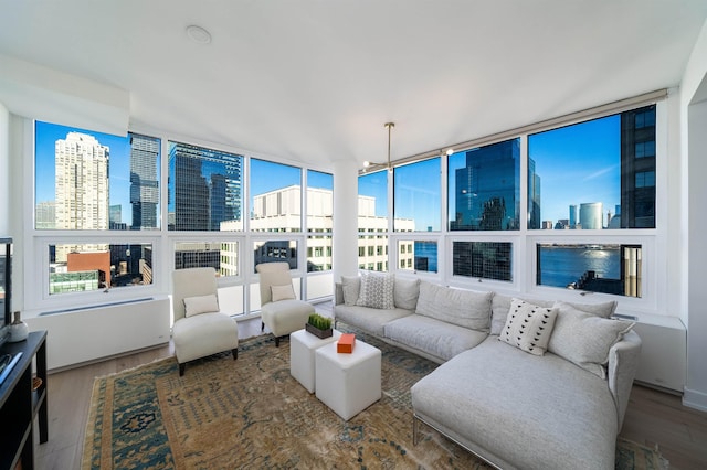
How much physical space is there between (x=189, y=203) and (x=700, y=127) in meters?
5.68

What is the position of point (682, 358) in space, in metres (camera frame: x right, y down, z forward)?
(2.90, 1.09, 2.29)

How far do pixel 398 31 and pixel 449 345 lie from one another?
2.65m

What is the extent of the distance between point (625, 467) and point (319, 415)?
2.02 meters

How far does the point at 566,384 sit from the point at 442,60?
99.8 inches

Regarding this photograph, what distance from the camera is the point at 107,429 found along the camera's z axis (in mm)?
1911

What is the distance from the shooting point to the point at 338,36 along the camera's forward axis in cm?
187

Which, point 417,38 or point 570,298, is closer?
point 417,38

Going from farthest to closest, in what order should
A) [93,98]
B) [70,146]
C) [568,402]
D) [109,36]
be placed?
[70,146]
[93,98]
[109,36]
[568,402]

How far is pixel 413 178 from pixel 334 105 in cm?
257

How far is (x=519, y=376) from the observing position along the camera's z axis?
1815 mm

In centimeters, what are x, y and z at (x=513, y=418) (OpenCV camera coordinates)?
(88, 101, 143)

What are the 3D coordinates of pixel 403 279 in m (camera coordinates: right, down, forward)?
(0.71, 0.63, 3.68)

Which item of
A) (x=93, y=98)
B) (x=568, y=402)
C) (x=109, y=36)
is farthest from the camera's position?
(x=93, y=98)

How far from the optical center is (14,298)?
9.00 ft

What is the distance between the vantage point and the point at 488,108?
9.55 ft

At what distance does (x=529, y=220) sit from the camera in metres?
3.55

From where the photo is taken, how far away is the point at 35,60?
6.95 ft

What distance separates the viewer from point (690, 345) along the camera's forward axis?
223 centimetres

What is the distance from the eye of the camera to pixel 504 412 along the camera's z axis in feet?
4.83

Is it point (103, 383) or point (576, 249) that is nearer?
point (103, 383)

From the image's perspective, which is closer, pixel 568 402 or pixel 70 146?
pixel 568 402

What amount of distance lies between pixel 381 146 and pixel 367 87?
1716 millimetres
